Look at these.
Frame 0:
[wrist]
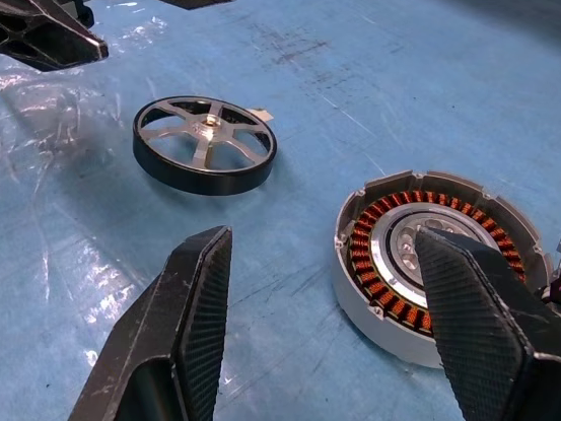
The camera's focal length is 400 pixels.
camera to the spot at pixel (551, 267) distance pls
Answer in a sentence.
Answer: From the lens, the spot at pixel (551, 267) is about 17 centimetres away.
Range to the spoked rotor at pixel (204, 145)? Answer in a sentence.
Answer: The distance from the camera to the spoked rotor at pixel (204, 145) is 22 centimetres.
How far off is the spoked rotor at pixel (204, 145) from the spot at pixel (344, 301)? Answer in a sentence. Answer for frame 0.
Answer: The vector from the spot at pixel (344, 301) to the spoked rotor at pixel (204, 145) has a length of 11 centimetres.
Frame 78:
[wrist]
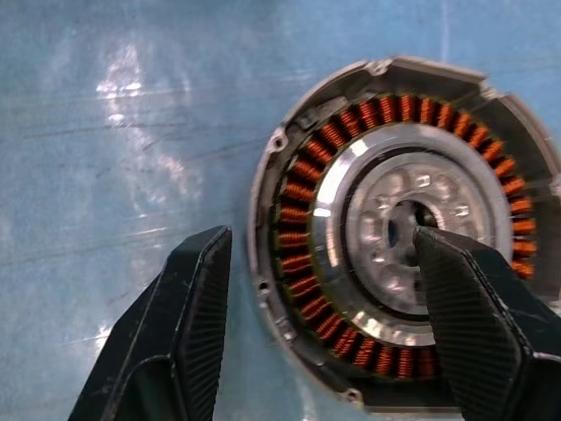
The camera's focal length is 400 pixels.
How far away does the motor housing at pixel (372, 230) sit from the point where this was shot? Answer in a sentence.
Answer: Relative to the camera, the motor housing at pixel (372, 230) sits at a depth of 10 centimetres.
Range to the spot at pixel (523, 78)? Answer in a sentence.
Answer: The distance from the camera to the spot at pixel (523, 78) is 16 centimetres.
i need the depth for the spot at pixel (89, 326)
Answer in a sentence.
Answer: The spot at pixel (89, 326) is at a depth of 11 centimetres.
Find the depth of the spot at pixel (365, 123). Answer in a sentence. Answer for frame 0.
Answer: The photo places the spot at pixel (365, 123) at a depth of 29 centimetres.
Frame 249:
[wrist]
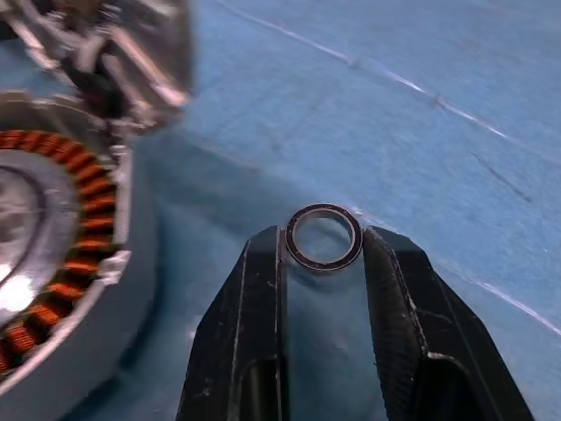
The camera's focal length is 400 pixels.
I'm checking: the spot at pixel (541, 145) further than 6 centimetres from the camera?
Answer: yes
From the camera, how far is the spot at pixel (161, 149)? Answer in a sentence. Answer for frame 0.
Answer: The camera is separated from the spot at pixel (161, 149) by 24 centimetres.
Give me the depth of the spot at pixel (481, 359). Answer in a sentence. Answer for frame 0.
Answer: The distance from the camera to the spot at pixel (481, 359) is 7 centimetres.
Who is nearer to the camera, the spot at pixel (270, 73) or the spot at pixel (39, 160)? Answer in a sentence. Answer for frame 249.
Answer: For the spot at pixel (270, 73) versus the spot at pixel (39, 160), closer to the camera is the spot at pixel (39, 160).
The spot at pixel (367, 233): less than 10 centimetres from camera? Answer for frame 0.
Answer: no
